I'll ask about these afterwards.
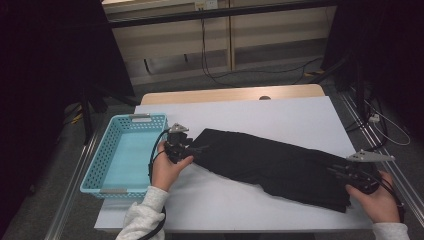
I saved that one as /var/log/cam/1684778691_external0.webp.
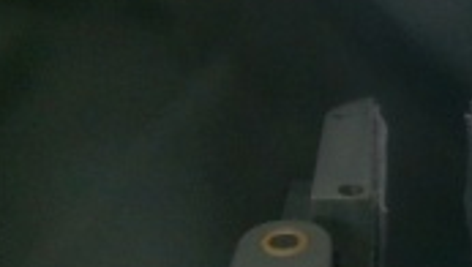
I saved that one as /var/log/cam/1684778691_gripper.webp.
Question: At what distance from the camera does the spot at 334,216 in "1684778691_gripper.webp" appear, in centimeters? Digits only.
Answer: 7.5

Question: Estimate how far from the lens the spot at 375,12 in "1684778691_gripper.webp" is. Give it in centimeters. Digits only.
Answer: 15.7

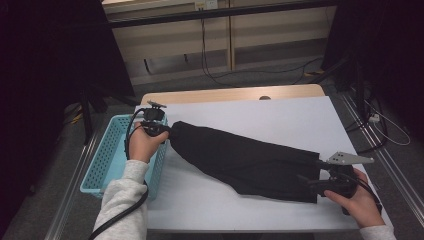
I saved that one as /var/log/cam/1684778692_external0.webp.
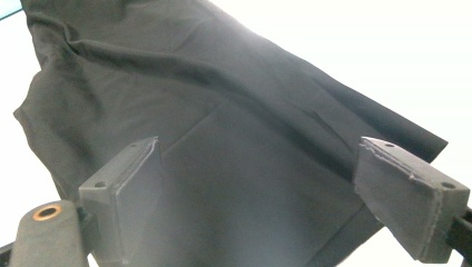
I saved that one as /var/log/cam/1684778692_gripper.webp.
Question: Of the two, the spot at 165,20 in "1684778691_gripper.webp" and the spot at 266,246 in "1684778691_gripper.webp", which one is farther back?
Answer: spot at 165,20 in "1684778691_gripper.webp"

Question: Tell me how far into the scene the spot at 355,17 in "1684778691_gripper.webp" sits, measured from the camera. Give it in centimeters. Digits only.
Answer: 16.0

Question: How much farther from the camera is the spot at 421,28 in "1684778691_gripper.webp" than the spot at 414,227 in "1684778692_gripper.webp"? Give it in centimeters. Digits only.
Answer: 8.5

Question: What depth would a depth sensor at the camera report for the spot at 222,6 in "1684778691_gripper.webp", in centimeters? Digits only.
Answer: 17.4

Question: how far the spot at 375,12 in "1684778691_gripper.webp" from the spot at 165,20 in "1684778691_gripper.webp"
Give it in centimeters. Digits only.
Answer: 6.1

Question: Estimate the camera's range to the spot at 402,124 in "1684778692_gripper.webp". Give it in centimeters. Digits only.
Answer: 15.1

